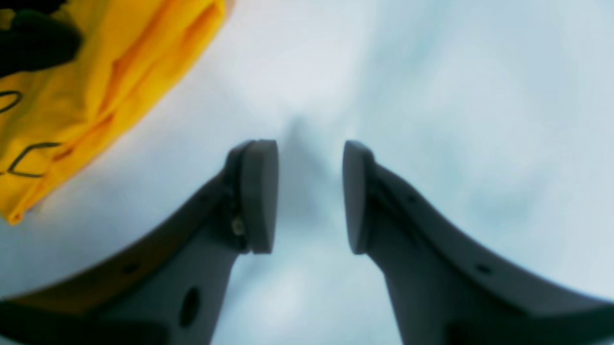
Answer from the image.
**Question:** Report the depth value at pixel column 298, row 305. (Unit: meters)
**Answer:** 0.166 meters

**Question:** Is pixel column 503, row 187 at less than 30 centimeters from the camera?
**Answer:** yes

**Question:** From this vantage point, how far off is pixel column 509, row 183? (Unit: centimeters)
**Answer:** 15.6 centimeters

